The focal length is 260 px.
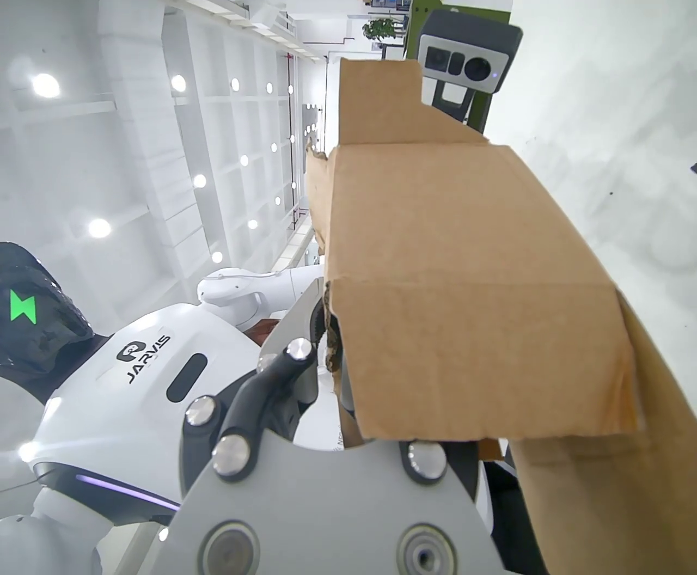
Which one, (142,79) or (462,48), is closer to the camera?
(462,48)

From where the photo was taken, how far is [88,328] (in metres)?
0.427

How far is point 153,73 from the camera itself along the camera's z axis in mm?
3542

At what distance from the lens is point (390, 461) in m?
0.054

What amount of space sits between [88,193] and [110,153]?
25.23 inches

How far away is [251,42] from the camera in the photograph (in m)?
4.830

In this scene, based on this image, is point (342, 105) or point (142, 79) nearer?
point (342, 105)

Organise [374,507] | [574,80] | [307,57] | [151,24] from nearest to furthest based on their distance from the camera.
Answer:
[374,507] < [574,80] < [151,24] < [307,57]

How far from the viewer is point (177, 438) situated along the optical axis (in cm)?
28.5

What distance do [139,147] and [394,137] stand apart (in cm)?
472.8

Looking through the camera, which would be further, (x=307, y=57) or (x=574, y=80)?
(x=307, y=57)

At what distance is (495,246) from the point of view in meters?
0.075

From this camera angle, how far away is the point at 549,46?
32.1cm

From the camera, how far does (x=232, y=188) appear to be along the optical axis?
4950 mm

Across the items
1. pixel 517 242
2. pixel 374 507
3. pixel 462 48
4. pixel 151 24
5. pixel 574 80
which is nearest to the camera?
pixel 374 507

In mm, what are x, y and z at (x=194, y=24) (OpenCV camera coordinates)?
(-2302, -3825, 3743)

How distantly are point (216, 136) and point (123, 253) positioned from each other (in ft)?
7.985

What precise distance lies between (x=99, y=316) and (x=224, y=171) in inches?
117.37

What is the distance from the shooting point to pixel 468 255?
0.241 ft

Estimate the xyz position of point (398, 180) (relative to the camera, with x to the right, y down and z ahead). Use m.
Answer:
(0.022, -0.035, 0.100)

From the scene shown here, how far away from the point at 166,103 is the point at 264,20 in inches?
84.02

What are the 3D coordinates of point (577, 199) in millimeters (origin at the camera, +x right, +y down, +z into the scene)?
(262, -79, 272)

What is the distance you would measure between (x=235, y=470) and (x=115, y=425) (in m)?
0.339
